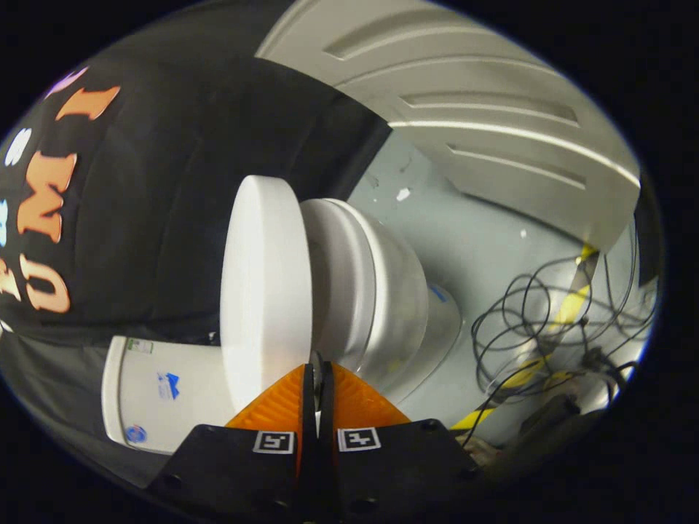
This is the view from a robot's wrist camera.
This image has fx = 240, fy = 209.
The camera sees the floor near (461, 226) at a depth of 56.1 centimetres.
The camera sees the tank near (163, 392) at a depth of 29.4 centimetres.
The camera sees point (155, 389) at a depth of 28.9 centimetres.
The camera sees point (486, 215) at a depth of 50.9 centimetres.
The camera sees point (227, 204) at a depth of 81.6 centimetres.
